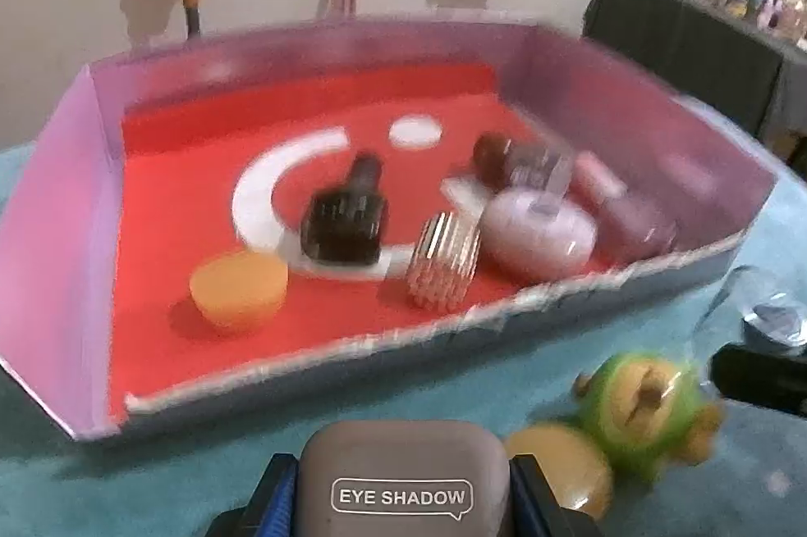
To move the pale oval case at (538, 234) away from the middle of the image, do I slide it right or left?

right

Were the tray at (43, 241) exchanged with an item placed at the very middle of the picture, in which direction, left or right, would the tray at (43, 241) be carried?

right

